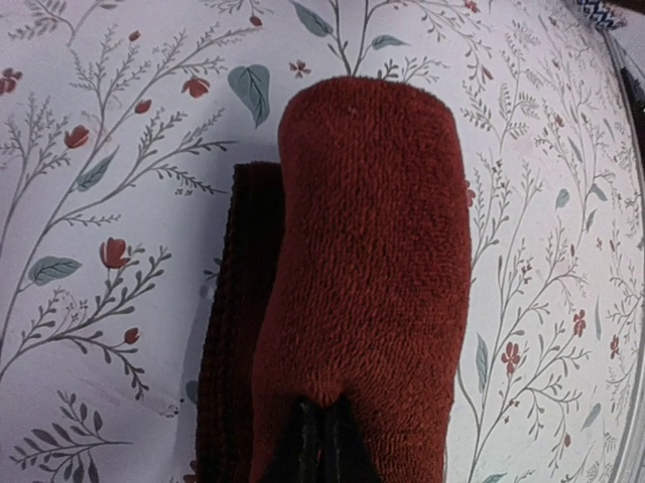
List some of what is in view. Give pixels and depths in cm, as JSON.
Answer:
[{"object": "roll", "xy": [373, 272], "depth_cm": 8.1}]

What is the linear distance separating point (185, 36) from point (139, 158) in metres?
0.067

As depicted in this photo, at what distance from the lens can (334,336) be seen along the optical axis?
80 millimetres

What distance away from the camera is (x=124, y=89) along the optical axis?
0.123 m

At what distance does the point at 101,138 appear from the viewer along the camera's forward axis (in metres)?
0.116

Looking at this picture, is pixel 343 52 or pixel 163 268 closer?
pixel 163 268

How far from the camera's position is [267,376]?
0.087 meters

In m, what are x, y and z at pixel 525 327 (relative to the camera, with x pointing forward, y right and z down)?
(0.157, 0.110, 0.049)

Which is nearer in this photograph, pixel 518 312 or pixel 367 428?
pixel 367 428

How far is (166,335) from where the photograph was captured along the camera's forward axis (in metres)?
0.110

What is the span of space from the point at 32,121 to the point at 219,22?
100 millimetres

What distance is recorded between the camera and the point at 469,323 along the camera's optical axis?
0.147 m

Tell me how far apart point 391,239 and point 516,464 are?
6.49 inches

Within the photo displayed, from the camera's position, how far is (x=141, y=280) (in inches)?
4.37

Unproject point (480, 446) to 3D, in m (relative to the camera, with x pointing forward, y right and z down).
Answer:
(0.135, 0.079, 0.103)

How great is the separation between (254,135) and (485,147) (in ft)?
0.418

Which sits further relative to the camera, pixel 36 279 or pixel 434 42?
pixel 434 42

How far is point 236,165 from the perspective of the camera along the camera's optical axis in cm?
12.7
